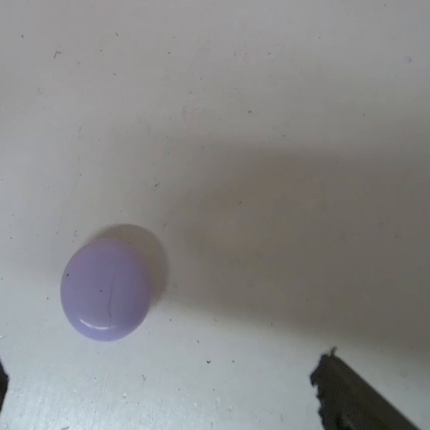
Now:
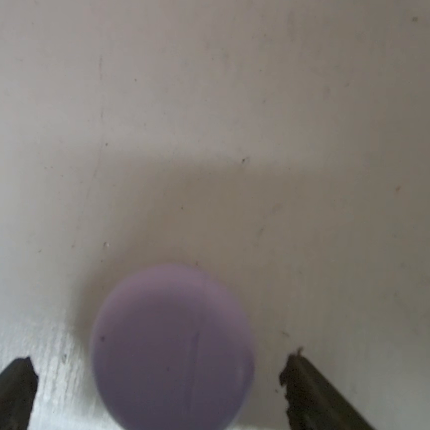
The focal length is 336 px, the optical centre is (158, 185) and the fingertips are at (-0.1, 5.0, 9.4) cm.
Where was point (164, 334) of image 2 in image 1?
[99, 270]
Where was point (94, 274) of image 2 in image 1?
[68, 249]
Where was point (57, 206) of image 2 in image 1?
[49, 209]
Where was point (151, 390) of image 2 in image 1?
[90, 300]
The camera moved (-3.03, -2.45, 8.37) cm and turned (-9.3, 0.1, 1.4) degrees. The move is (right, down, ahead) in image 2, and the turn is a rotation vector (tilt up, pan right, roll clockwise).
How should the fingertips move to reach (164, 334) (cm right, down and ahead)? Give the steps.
In image 1: (99, 270)
Lens distortion: small
Without the rotation = (99, 270) rotated by (9.3, -0.1, -1.4) degrees = (101, 215)
Shift in y = 215 - 334 = -119 px
Pixels from centre = 215 - 185 = 30 px
Depth = (focal length * move down - pixels from centre * move ahead) / shift = (336 * (-2.45) - 30 * 8.37) / (-119) = (-823.2 - 251.1) / (-119) = -1074.3 / (-119) = 9.0 cm
Right of the camera ≈ 0.2 cm
Down from the camera ≈ 3.7 cm
Offset = (right, down, depth) - fingertips = (0.2, 3.7, 9.0) - (-0.1, 5.0, 9.4) = (0.3, -1.3, -0.4) cm
Between the fingers? maybe
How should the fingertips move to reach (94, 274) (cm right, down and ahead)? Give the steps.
In image 1: (68, 249)
Lens distortion: small
Without the rotation = (68, 249) rotated by (9.3, -0.1, -1.4) degrees = (70, 196)
Shift in y = 196 - 274 = -78 px
Pixels from centre = 196 - 185 = 11 px
Depth = (focal length * move down - pixels from centre * move ahead) / shift = (336 * (-2.45) - 11 * 8.37) / (-78) = (-823.2 - 92.07) / (-78) = -915.27 / (-78) = 11.7 cm
Right of the camera ≈ -2.2 cm
Down from the camera ≈ 2.9 cm
Offset = (right, down, depth) - fingertips = (-2.2, 2.9, 11.7) - (-0.1, 5.0, 9.4) = (-2.1, -2.1, 2.3) cm
Between the fingers? no
